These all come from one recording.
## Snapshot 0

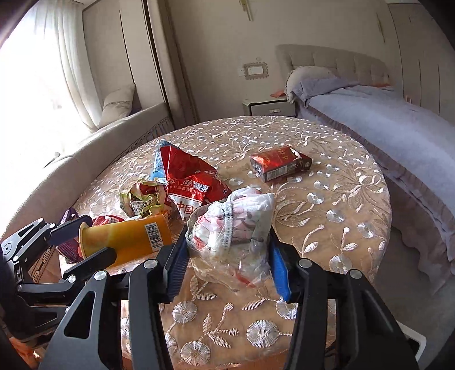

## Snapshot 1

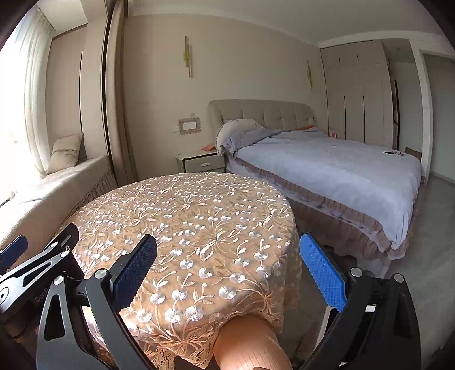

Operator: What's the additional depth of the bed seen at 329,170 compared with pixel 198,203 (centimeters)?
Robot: 36.1
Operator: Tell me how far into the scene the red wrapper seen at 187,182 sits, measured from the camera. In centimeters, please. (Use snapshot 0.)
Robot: 17.4
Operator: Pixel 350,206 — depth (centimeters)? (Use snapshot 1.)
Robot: 72.5
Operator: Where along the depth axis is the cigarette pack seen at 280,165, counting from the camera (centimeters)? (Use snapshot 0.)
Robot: 25.5
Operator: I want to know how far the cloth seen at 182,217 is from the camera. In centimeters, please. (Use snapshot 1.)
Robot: 44.2
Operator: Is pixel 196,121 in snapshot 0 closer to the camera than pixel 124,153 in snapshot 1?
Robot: no
